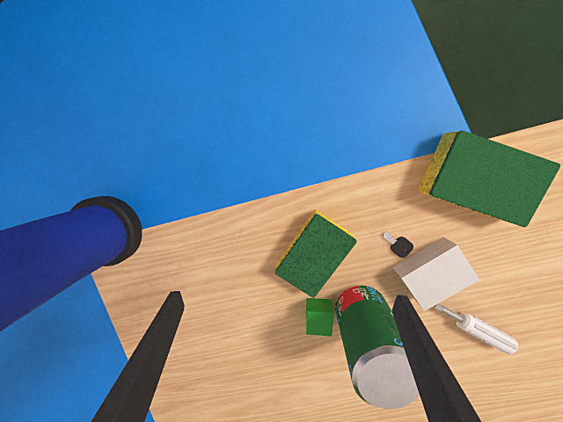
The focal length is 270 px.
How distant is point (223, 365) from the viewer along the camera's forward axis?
39.2 cm

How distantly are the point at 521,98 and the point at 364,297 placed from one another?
621mm

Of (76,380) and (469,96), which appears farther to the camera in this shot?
(469,96)

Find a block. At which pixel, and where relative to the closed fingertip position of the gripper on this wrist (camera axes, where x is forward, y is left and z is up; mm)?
(435, 272), offset (193, -175, -32)

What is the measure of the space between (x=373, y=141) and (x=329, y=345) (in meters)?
0.275

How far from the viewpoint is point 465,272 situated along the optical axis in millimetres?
310

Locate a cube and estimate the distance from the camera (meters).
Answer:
(319, 316), 0.332 meters

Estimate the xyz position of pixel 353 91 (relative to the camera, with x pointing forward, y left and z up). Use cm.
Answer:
(30.8, -8.1, 13.5)

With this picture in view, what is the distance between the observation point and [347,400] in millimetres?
391

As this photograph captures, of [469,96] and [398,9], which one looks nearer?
[398,9]

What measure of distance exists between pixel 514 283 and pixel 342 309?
0.221 metres

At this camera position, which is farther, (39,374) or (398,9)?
(39,374)

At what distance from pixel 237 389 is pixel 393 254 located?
29.7cm

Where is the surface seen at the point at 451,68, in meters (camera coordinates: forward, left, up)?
(0.753, -0.472, 0.396)

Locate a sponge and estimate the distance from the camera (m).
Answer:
(315, 253), 0.318 m

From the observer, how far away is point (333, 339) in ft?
1.223

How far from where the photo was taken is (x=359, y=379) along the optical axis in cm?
24.2

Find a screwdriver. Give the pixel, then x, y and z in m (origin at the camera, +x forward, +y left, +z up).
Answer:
(481,331), at (0.333, -0.245, -0.147)

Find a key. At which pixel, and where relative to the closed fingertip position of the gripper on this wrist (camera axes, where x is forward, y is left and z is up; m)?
[398, 244], offset (0.217, -0.143, -0.003)

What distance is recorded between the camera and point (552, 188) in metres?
0.315

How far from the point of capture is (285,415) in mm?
403

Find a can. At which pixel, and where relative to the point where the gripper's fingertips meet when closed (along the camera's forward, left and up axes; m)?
(374, 349), offset (0.121, -0.079, -0.083)

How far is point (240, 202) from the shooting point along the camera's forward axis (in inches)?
13.46
